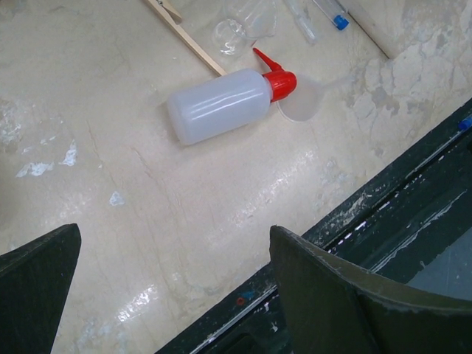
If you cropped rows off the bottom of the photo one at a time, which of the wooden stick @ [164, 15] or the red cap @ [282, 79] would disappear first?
The red cap
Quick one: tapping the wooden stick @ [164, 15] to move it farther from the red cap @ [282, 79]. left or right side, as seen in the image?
Right
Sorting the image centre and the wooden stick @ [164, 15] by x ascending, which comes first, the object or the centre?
The object
